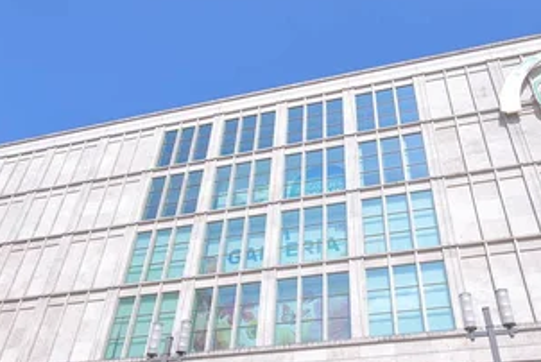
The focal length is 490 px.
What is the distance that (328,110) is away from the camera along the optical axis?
34.0 m

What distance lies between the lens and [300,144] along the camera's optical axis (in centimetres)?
3264

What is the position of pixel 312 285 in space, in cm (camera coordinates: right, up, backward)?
(229, -561, -2563)

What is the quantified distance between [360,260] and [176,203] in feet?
43.7

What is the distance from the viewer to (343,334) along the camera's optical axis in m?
23.3

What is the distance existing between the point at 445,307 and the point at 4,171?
34.9 m

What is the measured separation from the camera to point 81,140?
40.0m

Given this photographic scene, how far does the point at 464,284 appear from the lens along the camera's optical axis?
22631mm

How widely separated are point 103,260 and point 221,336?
10103 millimetres

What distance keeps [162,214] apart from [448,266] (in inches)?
719

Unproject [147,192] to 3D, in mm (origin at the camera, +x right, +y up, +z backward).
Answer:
(-8165, -915, -34170)

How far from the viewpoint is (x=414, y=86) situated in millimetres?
32544

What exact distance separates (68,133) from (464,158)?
30.1 metres

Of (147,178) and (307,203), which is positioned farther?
(147,178)

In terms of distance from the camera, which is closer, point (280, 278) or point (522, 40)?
point (280, 278)

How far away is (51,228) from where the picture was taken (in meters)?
34.4

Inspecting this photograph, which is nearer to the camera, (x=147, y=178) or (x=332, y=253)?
(x=332, y=253)

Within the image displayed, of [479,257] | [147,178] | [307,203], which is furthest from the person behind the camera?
[147,178]

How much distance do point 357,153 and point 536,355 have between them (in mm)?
15605

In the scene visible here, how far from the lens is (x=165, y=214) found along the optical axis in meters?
32.4

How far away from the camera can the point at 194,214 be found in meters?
31.5

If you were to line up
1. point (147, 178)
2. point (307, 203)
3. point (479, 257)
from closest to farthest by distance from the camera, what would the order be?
point (479, 257), point (307, 203), point (147, 178)

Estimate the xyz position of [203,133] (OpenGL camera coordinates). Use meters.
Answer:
(-4.71, 3.28, -36.58)
